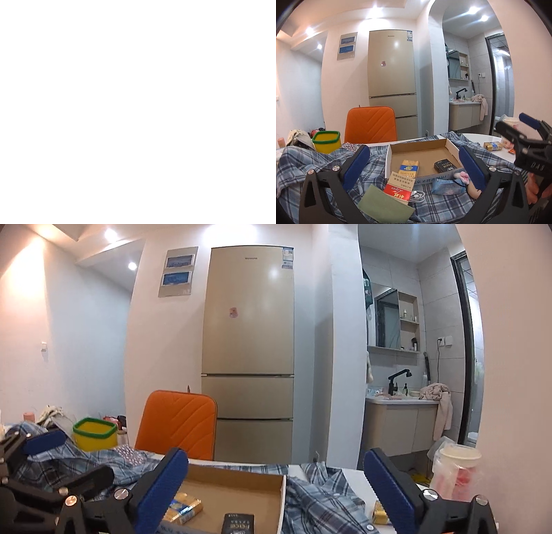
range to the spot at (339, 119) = 1.389 meters
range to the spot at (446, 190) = 0.197 meters
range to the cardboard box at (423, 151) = 0.404 meters
